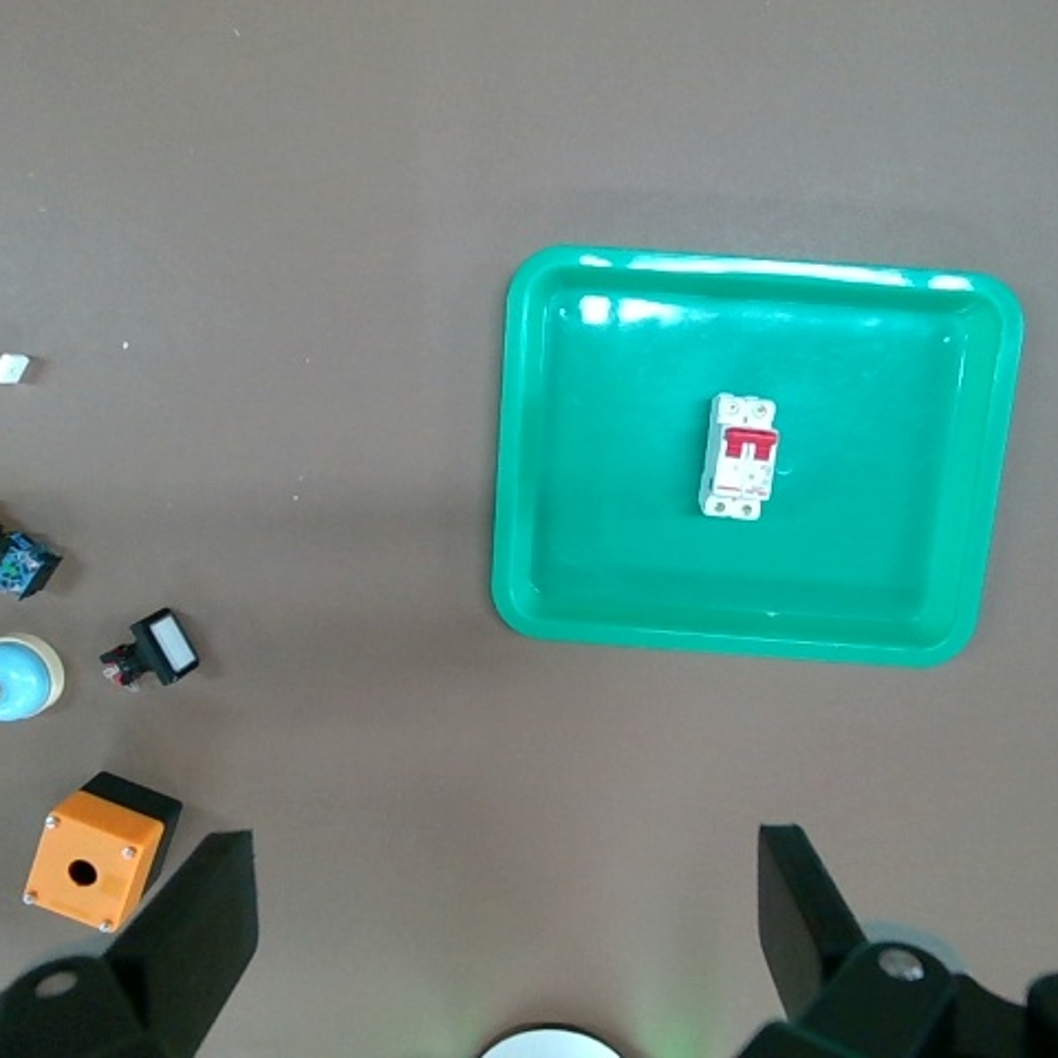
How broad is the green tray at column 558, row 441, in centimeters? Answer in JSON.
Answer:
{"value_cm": 33.4}
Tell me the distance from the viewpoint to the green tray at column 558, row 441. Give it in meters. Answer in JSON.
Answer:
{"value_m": 0.592}
